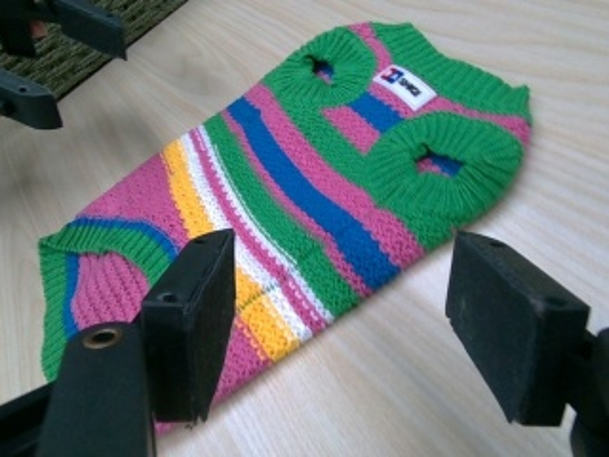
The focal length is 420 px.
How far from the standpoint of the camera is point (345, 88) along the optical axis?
23.5 cm

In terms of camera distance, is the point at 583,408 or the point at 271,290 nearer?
the point at 583,408

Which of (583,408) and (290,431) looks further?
(290,431)

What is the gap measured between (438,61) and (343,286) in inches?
5.27

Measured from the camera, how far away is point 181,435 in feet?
0.563

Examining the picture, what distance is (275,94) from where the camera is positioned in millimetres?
247

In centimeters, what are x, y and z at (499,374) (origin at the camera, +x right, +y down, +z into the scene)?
(3.8, 2.8, 8.0)

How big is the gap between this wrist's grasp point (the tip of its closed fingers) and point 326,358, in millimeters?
71

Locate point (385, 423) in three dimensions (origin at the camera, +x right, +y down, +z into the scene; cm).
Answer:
(2.9, 6.9, 14.7)

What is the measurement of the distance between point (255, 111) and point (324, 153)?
0.193ft

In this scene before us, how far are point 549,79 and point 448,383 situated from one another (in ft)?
0.499

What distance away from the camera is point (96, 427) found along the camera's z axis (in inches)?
1.91

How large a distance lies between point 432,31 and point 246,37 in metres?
0.144

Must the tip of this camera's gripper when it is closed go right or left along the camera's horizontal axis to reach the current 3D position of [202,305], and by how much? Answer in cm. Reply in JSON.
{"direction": "left", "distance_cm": 2.6}

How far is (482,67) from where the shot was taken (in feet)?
0.710

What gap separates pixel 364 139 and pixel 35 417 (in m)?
0.181

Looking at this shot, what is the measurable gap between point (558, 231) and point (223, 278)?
136 millimetres

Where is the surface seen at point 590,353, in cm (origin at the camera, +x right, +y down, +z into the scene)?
(4.7, 2.0, 6.7)

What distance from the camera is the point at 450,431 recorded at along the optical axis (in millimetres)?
139

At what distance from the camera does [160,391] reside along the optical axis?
71 mm

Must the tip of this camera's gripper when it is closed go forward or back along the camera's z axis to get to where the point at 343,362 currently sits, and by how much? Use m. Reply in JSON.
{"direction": "forward", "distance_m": 0.051}

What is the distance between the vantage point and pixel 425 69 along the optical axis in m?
0.218

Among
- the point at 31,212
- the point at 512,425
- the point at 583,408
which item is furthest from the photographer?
the point at 31,212

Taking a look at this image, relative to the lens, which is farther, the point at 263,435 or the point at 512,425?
the point at 263,435

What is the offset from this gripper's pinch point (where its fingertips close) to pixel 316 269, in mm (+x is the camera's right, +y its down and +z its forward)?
(-3, 11, 64)

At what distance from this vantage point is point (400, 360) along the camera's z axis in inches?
6.15

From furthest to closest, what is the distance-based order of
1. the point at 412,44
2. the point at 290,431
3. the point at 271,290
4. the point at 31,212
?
the point at 31,212 → the point at 412,44 → the point at 271,290 → the point at 290,431
